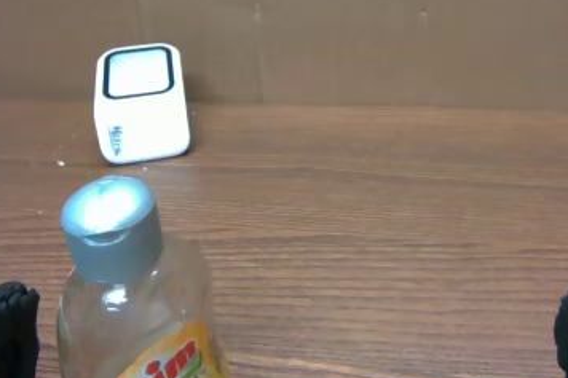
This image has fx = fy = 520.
### How far laterally do the gripper fingers have to travel to be aligned with the bottle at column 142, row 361?
The lateral shift required before the jaws line up with the bottle is 5.9 centimetres to the left.

### How far forward along the gripper's pointing direction does the bottle sit relative to the gripper's fingertips?
The axial distance from the jaws to the bottle is 5.8 centimetres.

